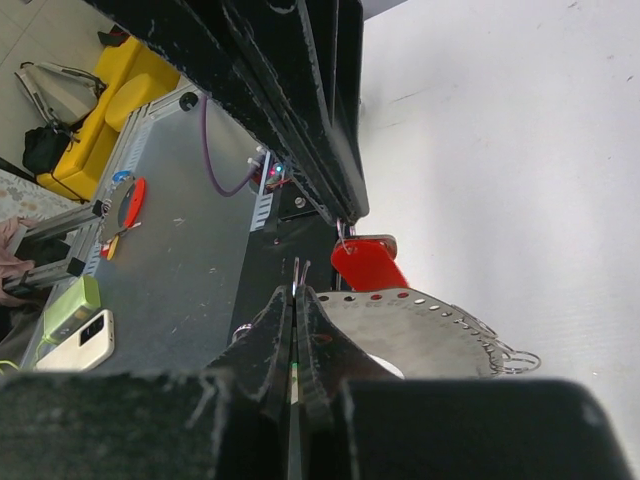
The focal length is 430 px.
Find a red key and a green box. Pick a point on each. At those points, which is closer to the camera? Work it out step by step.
Red key: pixel (362, 260), depth ≈ 16.5 cm
Green box: pixel (73, 309), depth ≈ 65.6 cm
Depths: 16.5 < 65.6
Closer: red key
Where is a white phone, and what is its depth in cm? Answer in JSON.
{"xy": [85, 349], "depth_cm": 61.6}
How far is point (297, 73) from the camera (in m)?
0.117
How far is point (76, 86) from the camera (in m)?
2.544
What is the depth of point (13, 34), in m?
2.464
